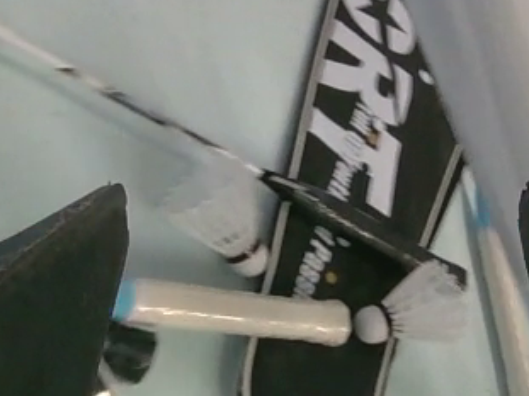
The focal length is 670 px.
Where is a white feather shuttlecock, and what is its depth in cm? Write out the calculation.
Location: (426, 305)
Endpoints: (408, 275), (411, 338)
Span in the image = sqrt((411 - 408)**2 + (338 - 275)**2) = 63 px
Physical span ~ 4.6 cm
Distance = focal length * physical span / span in the image = 670 * 4.6 / 63 = 48.9 cm
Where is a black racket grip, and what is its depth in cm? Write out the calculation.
Location: (347, 220)
Endpoints: (263, 175), (465, 284)
Span in the image = sqrt((465 - 263)**2 + (284 - 175)**2) = 230 px
Physical span ~ 17.8 cm
Distance = focal length * physical span / span in the image = 670 * 17.8 / 230 = 51.9 cm
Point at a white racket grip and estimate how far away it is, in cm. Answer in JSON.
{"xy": [162, 303], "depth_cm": 37.4}
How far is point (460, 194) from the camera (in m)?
0.674
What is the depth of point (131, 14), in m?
0.496
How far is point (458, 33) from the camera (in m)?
0.231
